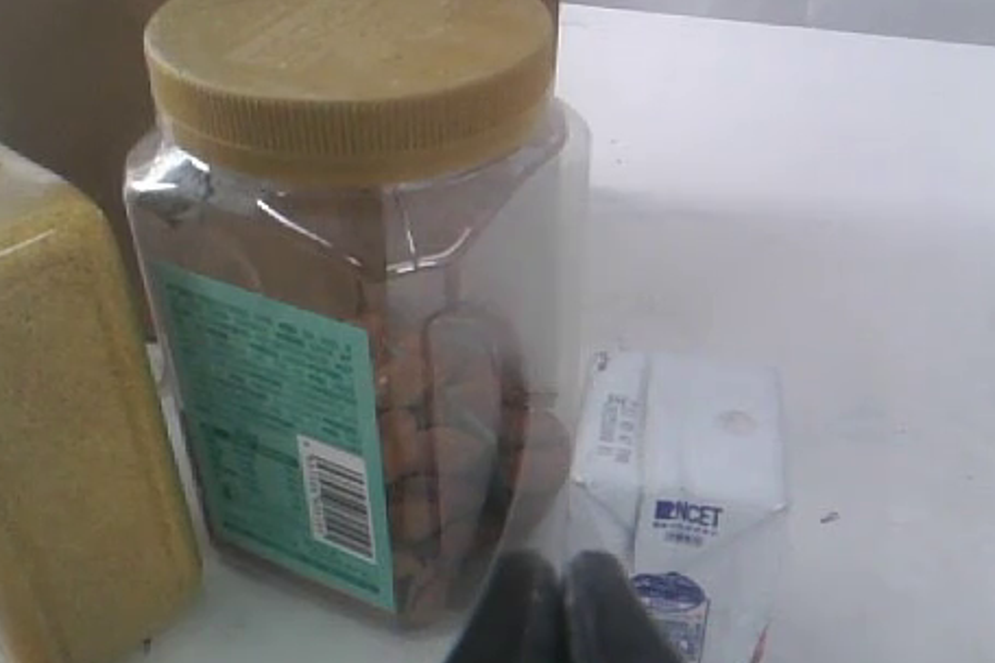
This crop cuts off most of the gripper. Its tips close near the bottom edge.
<question>left or right of the gripper, the jar near <354, 190>?</question>
<answer>Going by the photo, left.</answer>
<question>From where this photo was taken, how far away is the jar near <354, 190>, in mm?</question>
<answer>239 millimetres.</answer>
